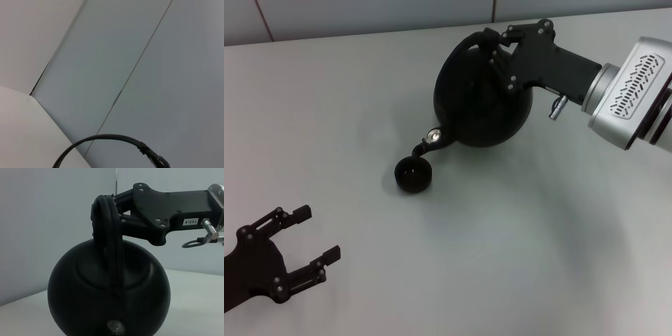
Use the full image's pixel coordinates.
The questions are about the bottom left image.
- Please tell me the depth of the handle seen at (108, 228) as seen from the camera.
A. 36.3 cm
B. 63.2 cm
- A.
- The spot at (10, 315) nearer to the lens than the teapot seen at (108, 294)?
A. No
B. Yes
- A.
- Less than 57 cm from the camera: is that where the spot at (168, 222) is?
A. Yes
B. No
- A.
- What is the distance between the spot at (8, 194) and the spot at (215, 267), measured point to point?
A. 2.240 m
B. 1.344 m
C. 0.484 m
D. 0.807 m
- C.
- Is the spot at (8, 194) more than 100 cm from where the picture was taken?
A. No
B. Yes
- A.
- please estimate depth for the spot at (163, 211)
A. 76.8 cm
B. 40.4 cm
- B.
